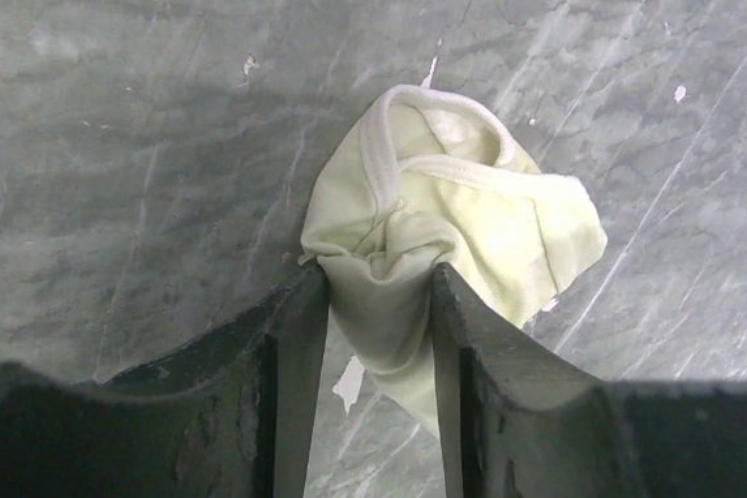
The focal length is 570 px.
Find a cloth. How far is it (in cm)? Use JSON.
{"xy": [434, 193], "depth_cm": 15.6}
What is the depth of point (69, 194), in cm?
11.4
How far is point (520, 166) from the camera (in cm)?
16.6
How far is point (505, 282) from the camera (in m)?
0.177
